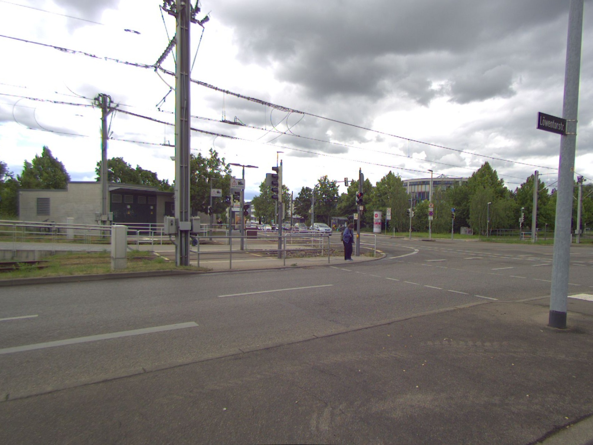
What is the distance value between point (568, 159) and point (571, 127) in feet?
1.43

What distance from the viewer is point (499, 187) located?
64187 millimetres

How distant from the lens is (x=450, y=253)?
61.3 feet

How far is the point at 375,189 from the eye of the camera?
77126mm

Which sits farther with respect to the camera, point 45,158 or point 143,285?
point 45,158

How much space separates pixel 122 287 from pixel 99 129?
17.7m

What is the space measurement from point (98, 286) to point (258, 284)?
344 cm

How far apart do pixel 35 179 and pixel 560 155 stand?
4114 cm

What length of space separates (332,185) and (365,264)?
215ft

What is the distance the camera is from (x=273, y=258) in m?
14.0

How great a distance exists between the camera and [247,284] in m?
8.47

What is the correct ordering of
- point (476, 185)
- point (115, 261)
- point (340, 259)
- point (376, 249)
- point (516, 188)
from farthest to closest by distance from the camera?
1. point (516, 188)
2. point (476, 185)
3. point (376, 249)
4. point (340, 259)
5. point (115, 261)

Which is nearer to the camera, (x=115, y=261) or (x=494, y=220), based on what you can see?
(x=115, y=261)

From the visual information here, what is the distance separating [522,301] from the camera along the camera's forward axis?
6.84 meters

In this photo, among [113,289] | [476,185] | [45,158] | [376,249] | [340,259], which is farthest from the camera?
[476,185]

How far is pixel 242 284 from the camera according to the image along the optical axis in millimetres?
8363

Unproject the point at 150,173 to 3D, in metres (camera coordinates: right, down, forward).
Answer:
(-24.14, -7.74, 60.37)

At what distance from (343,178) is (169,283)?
34.6m

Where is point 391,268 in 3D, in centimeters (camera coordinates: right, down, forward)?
(313, 144, 1195)

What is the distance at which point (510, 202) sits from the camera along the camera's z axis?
208 feet

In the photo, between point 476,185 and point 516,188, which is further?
point 516,188

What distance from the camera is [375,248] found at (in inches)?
816

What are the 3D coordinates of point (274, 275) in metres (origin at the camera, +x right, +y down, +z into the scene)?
(-0.60, 1.37, 9.88)
